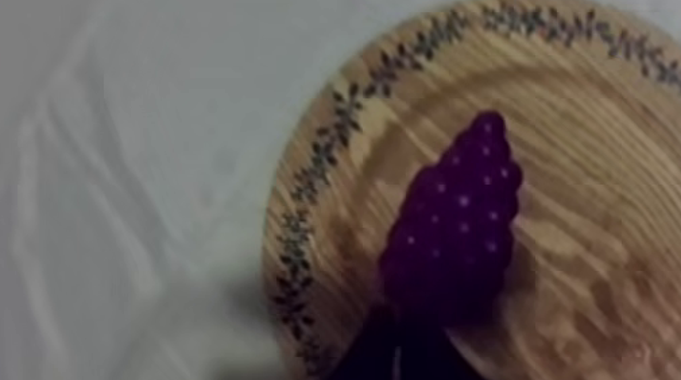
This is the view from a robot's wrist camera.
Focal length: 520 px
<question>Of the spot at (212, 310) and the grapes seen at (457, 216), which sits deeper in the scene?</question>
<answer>spot at (212, 310)</answer>
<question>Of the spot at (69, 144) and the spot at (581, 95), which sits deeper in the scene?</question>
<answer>spot at (69, 144)</answer>
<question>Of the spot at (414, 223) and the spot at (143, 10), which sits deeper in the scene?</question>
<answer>spot at (143, 10)</answer>
